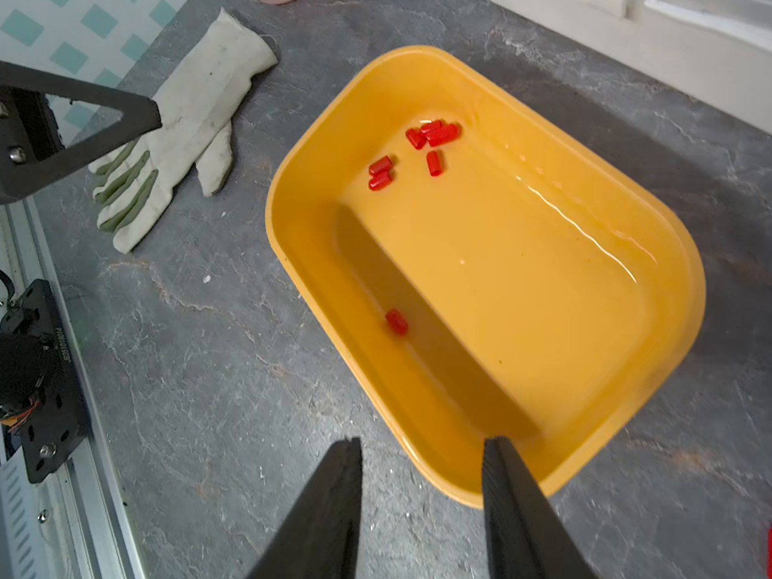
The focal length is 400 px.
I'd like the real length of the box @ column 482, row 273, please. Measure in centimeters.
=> 24.8cm.
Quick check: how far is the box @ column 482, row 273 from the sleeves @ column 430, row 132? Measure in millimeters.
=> 111mm.
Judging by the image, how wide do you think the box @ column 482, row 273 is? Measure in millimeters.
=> 164mm.
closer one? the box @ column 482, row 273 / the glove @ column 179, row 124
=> The box.
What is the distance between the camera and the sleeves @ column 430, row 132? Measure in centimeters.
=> 31.1cm.
